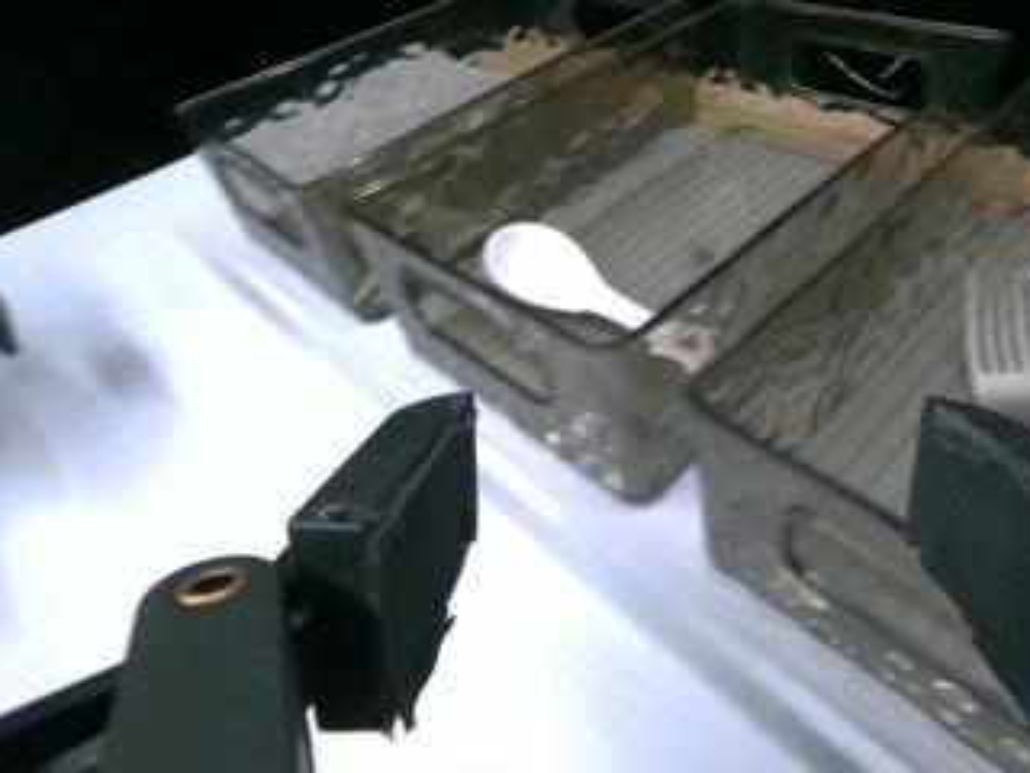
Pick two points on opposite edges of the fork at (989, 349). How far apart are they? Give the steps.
Actual size ≈ 2.4 cm
Endpoints: (967, 354), (1027, 343)
Apparent size = √((1027 − 967)² + (354 − 343)²) = 61 px
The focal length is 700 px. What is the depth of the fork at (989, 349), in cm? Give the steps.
Depth = focal length × actual size / apparent size = 700 × 2.4 / 61 = 27.5 cm
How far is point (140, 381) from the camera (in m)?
0.338
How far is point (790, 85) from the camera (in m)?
0.398
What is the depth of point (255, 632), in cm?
5.6
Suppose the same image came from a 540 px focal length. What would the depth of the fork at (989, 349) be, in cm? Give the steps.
Depth = focal length × actual size / apparent size = 540 × 2.4 / 61 = 21.2 cm
